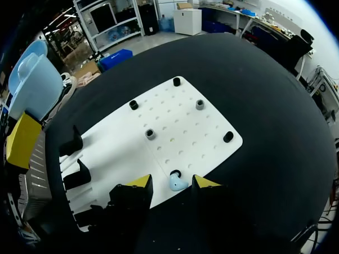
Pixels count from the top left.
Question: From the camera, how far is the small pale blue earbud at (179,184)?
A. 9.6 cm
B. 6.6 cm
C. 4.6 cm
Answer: A

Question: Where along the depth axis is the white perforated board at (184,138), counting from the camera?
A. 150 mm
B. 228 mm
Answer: A

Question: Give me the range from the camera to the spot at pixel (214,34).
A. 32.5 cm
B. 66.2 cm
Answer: A

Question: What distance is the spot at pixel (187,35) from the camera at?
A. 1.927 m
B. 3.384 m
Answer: A

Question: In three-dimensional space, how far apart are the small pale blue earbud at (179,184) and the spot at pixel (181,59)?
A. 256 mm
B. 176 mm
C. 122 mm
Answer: A

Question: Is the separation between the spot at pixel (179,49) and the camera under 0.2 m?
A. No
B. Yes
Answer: A

